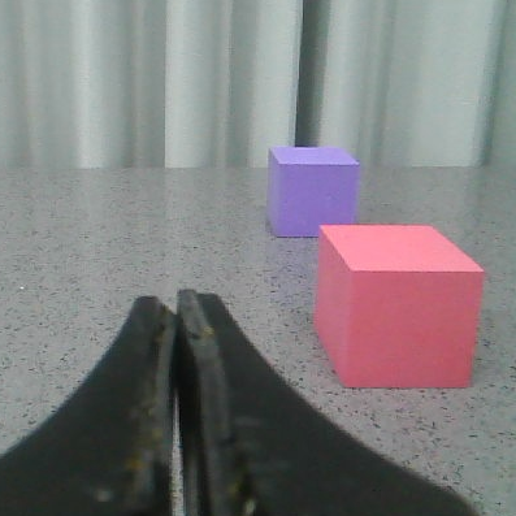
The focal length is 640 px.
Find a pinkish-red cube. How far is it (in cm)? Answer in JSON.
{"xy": [397, 304], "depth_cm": 29.0}
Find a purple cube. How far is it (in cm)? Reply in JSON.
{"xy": [312, 190], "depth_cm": 48.4}
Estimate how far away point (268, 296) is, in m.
0.394
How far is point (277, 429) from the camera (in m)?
0.069
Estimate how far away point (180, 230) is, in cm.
50.9
